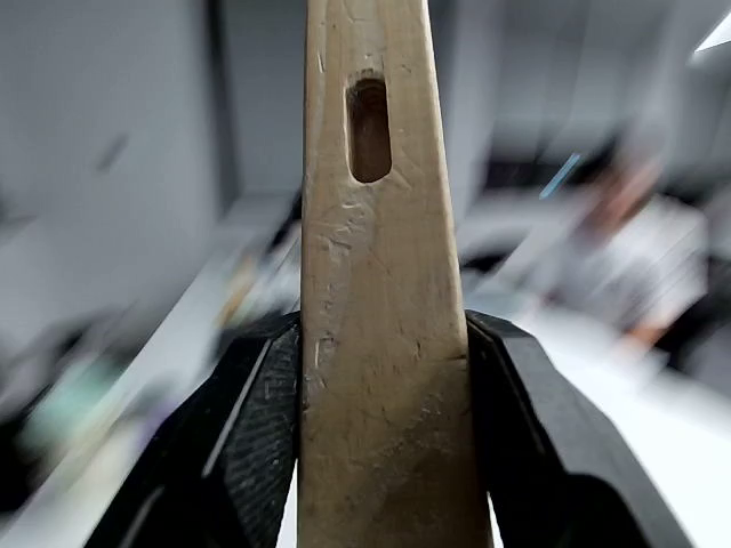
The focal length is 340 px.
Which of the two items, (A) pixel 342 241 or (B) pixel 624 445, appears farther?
(A) pixel 342 241

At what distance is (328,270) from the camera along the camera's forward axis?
84 mm

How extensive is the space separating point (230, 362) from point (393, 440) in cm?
3.7

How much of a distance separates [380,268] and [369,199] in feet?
0.06

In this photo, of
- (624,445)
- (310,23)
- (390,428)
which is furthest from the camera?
(310,23)

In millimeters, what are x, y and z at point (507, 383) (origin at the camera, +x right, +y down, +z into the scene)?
(23, 15, 61)

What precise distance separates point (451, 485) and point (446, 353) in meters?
0.03

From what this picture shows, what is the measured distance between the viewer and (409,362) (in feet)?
0.25

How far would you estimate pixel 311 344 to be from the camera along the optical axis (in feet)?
0.26

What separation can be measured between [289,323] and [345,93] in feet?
0.21

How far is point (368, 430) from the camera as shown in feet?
0.24

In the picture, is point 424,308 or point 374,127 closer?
point 424,308

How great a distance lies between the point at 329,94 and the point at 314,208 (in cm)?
3.4

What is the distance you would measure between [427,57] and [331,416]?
9.7 cm

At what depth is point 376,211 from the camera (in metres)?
0.09

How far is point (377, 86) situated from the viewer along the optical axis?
98 mm

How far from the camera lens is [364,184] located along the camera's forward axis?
0.09 m

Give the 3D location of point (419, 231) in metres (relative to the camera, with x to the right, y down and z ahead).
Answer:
(0.010, -0.016, 0.084)

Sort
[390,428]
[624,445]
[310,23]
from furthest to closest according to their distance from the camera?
[310,23] → [390,428] → [624,445]

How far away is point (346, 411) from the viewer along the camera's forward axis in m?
0.08

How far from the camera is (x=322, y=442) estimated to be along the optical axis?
7.5cm

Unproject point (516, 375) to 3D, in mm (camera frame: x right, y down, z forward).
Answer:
(24, 14, 61)
